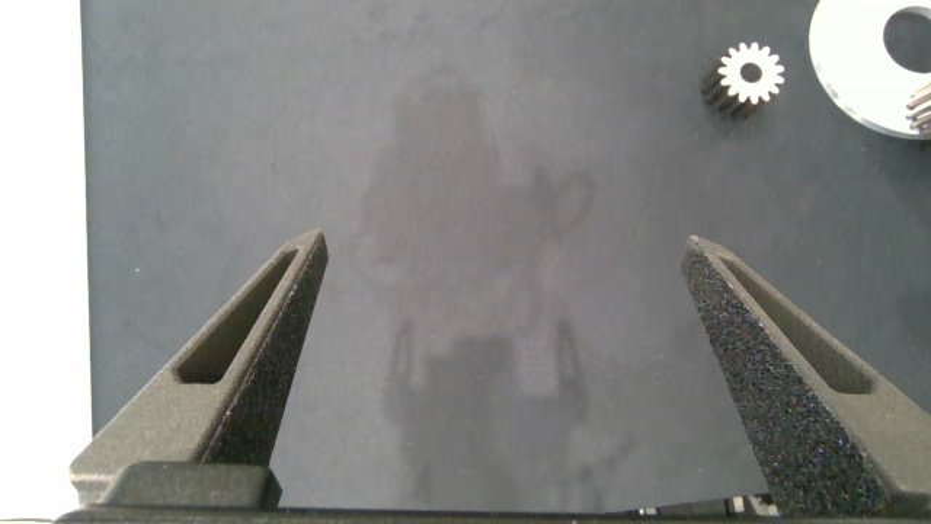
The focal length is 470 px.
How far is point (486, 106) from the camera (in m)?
0.333
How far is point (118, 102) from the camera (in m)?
0.334
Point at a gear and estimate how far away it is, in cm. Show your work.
Position in the image: (742, 85)
Edges: (721, 61), (768, 101)
Apparent span = √((768 - 721)² + (101 - 61)²) = 62 px
Actual span ≈ 4.0 cm
Distance = focal length × actual span / apparent span = 470 × 4.0 / 62 = 30.3 cm
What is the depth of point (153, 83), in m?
0.335
